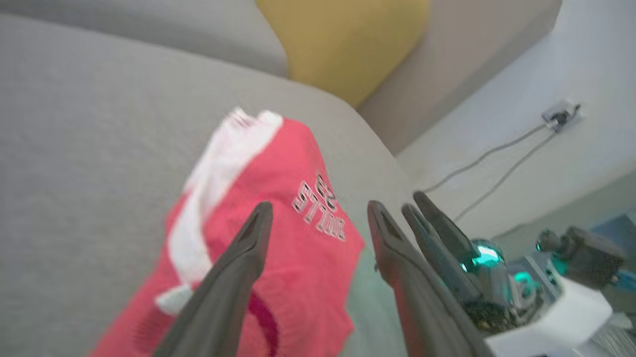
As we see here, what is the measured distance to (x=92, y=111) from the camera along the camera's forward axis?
0.619 feet

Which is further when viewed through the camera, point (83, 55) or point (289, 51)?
point (289, 51)

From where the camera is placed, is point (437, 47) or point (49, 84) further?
point (437, 47)

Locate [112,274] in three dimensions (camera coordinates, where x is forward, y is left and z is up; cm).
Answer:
(13.7, 12.0, -5.0)

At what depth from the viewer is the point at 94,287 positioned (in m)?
0.13

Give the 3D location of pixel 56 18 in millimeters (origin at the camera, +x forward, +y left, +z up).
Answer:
(306, 361, 237)

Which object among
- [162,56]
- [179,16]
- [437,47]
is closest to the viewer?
[162,56]

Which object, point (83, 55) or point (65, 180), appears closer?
point (65, 180)

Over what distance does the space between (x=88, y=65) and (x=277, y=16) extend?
557 millimetres

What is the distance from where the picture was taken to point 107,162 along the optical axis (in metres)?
0.17

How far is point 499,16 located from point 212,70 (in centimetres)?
76.9

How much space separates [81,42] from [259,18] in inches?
21.67

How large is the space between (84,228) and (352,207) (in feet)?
0.90

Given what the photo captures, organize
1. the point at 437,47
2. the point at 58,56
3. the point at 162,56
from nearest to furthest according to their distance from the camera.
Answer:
the point at 58,56 < the point at 162,56 < the point at 437,47

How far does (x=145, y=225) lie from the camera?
0.535 ft

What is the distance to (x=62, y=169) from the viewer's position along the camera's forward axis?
0.15m

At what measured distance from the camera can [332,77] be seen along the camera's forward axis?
29.09 inches

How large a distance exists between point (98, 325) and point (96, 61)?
0.24 meters

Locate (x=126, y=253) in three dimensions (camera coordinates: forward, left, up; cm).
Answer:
(14.7, 11.9, -4.0)

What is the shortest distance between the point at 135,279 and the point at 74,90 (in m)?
0.17

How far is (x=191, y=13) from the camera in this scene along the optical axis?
0.47 meters

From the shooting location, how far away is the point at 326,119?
19.05 inches

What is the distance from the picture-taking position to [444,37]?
0.70 meters
